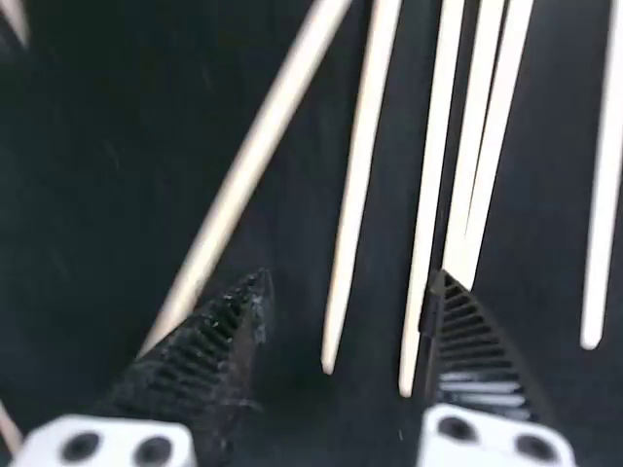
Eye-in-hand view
The direct distance between the surface at <358, 292> and the surface at <256, 21> works out to 3.5 inches.
Between the surface at <256, 21> and the surface at <202, 340>, the more distant from the lens is the surface at <256, 21>.
Of the surface at <33, 52> and the surface at <327, 413>, the camera is closer to the surface at <33, 52>.
The camera depth at the surface at <358, 292> is 5.9 inches.
The surface at <56, 165> has a depth from the camera of 5.1 inches.
The surface at <348, 168> sits 5.4 inches from the camera.
